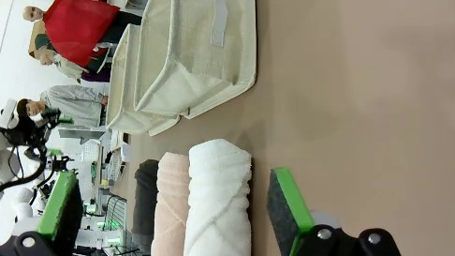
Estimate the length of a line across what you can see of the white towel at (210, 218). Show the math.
Physical size ≈ 7.9 cm
Edge pixels: (187, 218), (248, 218)
Apparent size = 248 - 187 = 61 px
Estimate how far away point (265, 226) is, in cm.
39.3
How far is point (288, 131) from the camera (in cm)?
38.5
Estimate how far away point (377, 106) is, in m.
0.26
